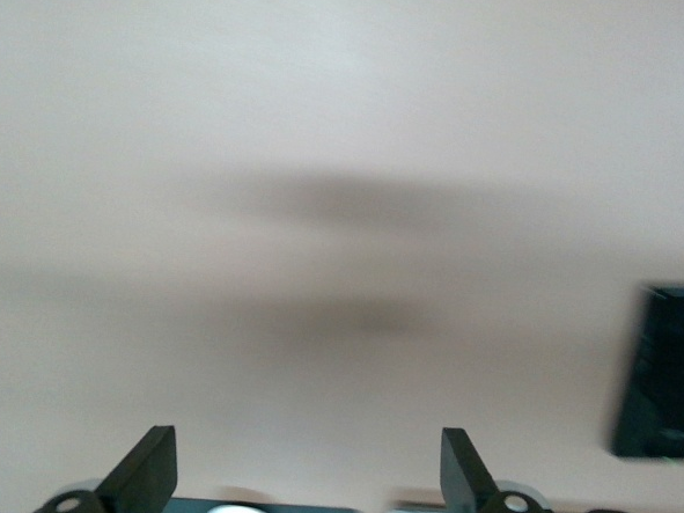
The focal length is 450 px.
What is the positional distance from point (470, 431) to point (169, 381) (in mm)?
257

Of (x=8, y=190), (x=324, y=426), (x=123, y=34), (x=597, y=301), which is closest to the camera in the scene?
(x=123, y=34)

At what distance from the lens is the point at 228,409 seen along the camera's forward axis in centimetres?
37.3

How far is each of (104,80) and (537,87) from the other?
0.934 ft

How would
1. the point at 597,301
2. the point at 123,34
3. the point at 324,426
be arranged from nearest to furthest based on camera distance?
the point at 123,34
the point at 597,301
the point at 324,426

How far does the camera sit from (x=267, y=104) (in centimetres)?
30.0

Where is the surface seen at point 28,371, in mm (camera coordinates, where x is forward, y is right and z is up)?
(360, -258, -94)

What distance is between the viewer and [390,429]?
14.97 inches

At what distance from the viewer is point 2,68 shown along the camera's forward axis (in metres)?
0.291

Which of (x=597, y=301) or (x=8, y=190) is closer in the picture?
(x=8, y=190)

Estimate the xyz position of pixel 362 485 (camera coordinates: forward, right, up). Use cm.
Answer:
(39.9, 1.9, -20.7)

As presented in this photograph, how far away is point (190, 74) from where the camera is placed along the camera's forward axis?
293 millimetres

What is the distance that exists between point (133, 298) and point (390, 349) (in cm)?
20.4

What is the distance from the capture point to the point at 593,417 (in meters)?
0.377

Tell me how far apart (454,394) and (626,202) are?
195mm

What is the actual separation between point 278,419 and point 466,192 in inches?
9.44

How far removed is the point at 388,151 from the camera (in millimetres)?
310

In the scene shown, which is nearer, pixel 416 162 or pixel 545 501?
pixel 416 162

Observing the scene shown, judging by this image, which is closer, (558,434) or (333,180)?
(333,180)

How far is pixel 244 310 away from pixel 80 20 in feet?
0.723

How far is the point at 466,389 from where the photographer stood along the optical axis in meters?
0.369

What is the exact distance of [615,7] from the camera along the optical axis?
0.930 feet

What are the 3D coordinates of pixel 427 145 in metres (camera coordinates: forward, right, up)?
(0.309, 0.058, 0.076)
